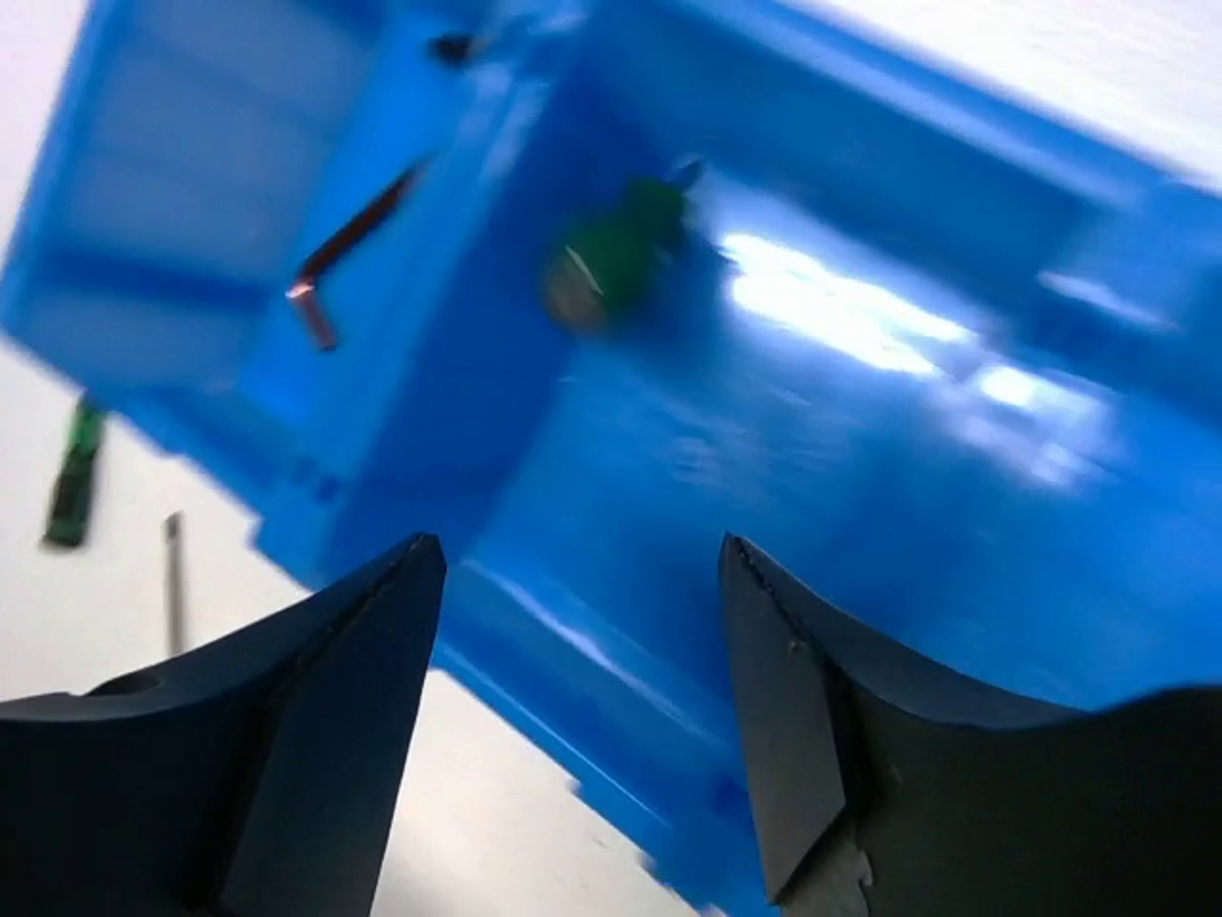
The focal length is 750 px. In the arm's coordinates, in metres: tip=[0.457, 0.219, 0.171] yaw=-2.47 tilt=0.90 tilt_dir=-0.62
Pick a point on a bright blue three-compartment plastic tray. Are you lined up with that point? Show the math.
Bright blue three-compartment plastic tray: pixel (919, 363)
Where the gripper would land if lowered straight down: (725, 499)
Offset right in the image ~ 0.069 m
Offset up in the image ~ 0.050 m
Image right, in the arm's axes = (cos(yaw), sin(yaw)) = (cos(-2.47), sin(-2.47)) = (-0.783, -0.622)
Image up, in the arm's axes = (-sin(yaw), cos(yaw)) = (0.622, -0.783)
Move = offset right * image right + offset up * image up = 0.069 * (-0.783, -0.622) + 0.050 * (0.622, -0.783) = (-0.023, -0.082) m
Goal = tip + move = (0.457, 0.219) + (-0.023, -0.082) = (0.434, 0.137) m
Length of the move = sqrt((-0.023)**2 + (-0.082)**2) = 0.085 m
Lined up (within 0.02 m)? 0.085 >= 0.02, so no
